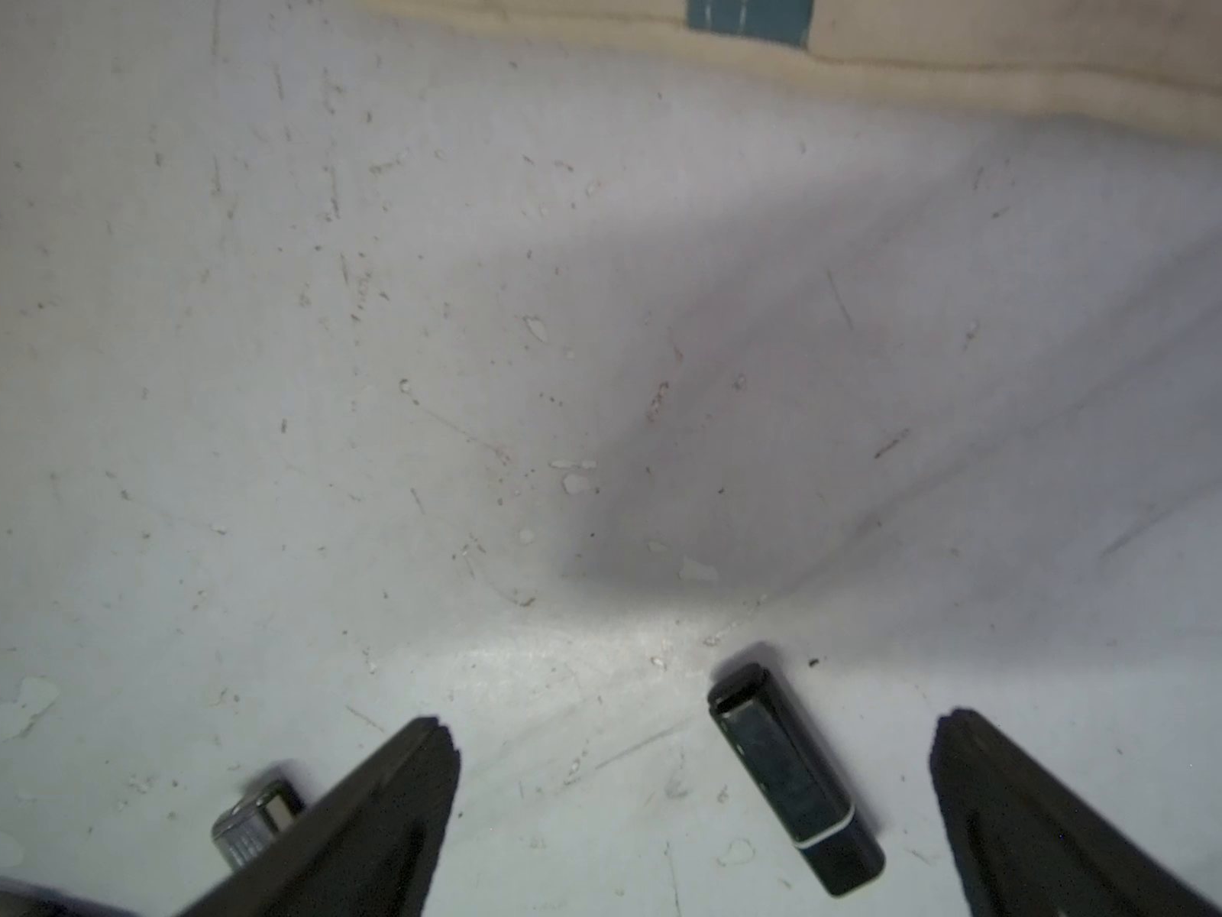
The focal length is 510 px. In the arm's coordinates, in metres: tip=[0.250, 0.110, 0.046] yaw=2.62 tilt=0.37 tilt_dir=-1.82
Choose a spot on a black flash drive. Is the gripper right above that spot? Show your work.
Black flash drive: pixel (751, 711)
Spot straight below the gripper: (706, 650)
Gap right in the image ≈ 0.012 m
Gap up in the image ≈ -0.009 m
Image right, in the arm's axes = (cos(yaw), sin(yaw)) = (cos(2.62), sin(2.62)) = (-0.867, 0.498)
Image up, in the arm's axes = (-sin(yaw), cos(yaw)) = (-0.498, -0.867)
Move = gap right · image right + gap up · image up = 0.012 · (-0.867, 0.498) + (-0.009) · (-0.498, -0.867) = (-0.006, 0.014) m
Target = tip + move = (0.250, 0.110) + (-0.006, 0.014) = (0.244, 0.124) m
Distance to move = √((-0.006)² + 0.014²) = 0.015 m
Lined up (within 0.02 m)? 0.015 < 0.02, so yes
